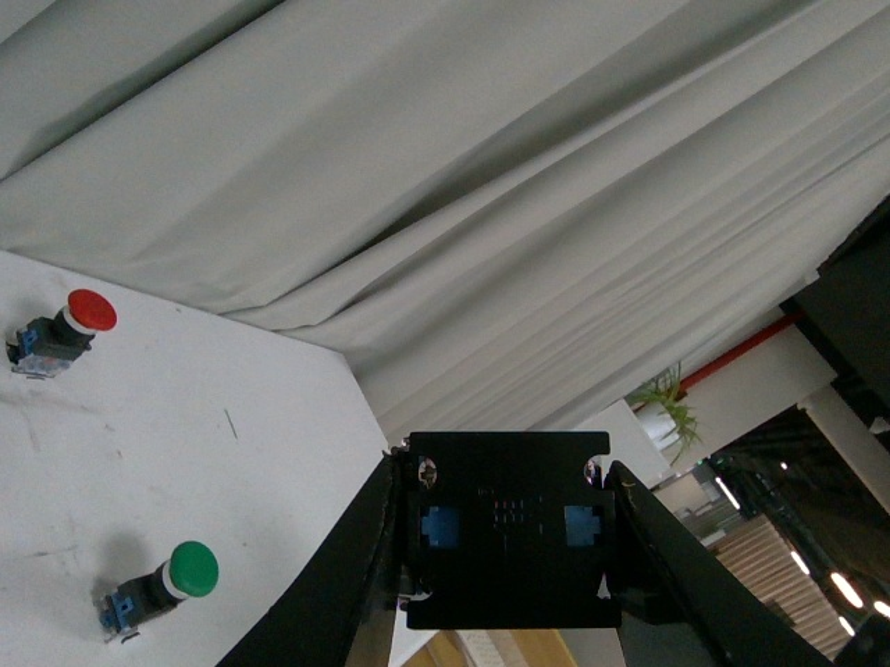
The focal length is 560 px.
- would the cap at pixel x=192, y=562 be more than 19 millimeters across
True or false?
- true
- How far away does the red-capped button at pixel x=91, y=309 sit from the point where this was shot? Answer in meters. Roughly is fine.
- approx. 0.42 meters
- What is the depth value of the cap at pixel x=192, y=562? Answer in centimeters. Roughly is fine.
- approx. 37 centimeters
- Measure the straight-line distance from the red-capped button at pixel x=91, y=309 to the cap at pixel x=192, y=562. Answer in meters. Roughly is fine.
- approx. 0.21 meters
